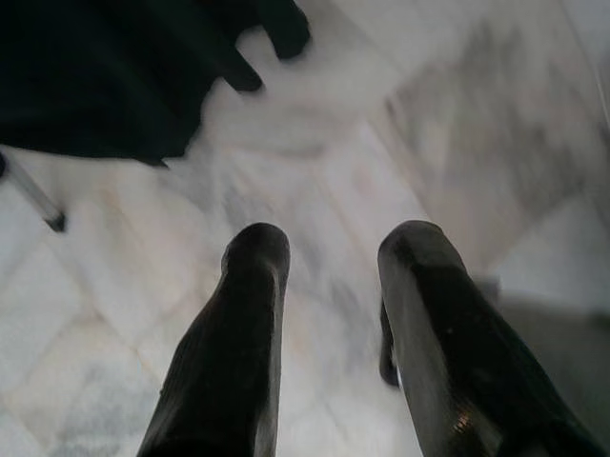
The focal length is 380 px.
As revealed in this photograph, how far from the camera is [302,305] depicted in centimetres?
60.0

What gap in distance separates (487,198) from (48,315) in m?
0.75

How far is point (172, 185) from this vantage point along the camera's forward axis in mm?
624

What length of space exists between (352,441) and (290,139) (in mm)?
479

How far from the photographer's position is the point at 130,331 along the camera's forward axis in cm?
64.1

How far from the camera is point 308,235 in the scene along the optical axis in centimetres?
59.5

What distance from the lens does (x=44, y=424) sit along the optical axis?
26.07 inches

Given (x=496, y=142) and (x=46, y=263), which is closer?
(x=496, y=142)

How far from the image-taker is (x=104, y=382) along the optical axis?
2.125 ft

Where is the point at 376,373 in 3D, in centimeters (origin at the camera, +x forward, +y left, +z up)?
(58.7, -10.6, -21.4)

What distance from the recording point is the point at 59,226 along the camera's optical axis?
649 millimetres

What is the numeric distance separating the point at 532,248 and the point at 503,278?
59 mm

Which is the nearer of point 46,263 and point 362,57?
point 362,57

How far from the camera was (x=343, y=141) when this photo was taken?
58.1cm

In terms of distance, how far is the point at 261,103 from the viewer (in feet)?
1.95

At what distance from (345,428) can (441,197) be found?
38.6cm

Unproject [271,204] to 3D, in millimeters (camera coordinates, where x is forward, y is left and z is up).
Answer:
(600, 57, 47)

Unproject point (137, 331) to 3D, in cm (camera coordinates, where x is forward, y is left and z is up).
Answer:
(63.9, 28.5, -16.3)

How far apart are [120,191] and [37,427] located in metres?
0.44

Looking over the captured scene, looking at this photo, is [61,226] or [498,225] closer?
[498,225]

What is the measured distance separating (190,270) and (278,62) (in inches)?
14.15
